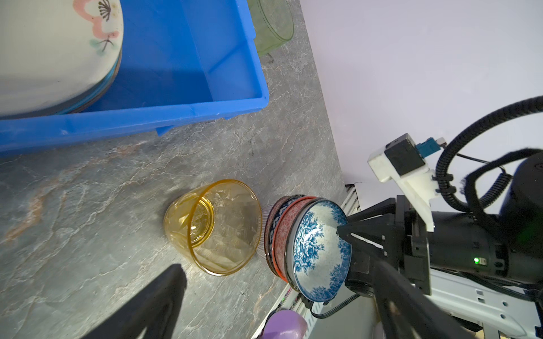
Prompt: How far is the cream scribbled plate at x=61, y=38 from the end of the gripper fingers, in centimetres? Roughly is fine. Write numbers in words.
Response: twenty-three centimetres

